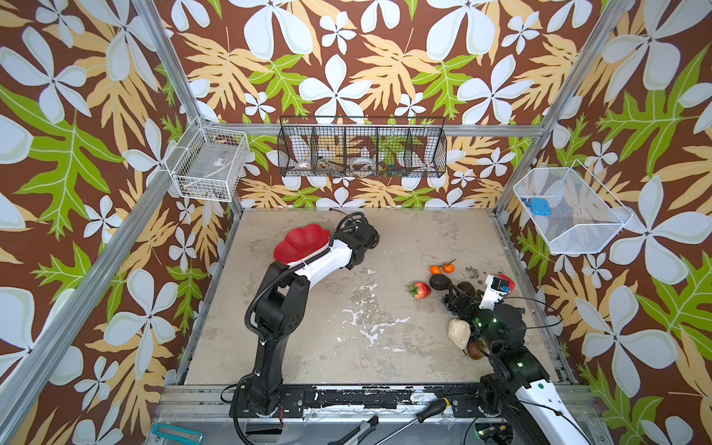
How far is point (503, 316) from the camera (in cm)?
59.3
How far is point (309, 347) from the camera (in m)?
0.86
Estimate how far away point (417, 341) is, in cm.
87.1
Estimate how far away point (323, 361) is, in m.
0.83
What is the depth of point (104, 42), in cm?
58.7
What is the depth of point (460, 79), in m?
0.83
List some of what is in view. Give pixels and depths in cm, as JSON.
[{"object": "red apple with leaf", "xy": [419, 290], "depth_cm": 93.1}, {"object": "dark avocado", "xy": [439, 282], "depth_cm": 94.3}, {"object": "black base rail", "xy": [409, 402], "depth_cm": 76.4}, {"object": "black-handled screwdriver", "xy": [432, 410], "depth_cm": 73.0}, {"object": "brown round fruit", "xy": [475, 352], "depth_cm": 80.4}, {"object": "blue object in basket", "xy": [539, 206], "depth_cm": 87.2}]
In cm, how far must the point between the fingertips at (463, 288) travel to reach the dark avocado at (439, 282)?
14.2
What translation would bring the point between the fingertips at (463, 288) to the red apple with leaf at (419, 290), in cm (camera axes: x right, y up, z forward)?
-9.9, -3.0, 12.7
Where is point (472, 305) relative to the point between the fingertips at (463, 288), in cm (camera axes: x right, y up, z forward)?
-2.0, -2.3, -10.8
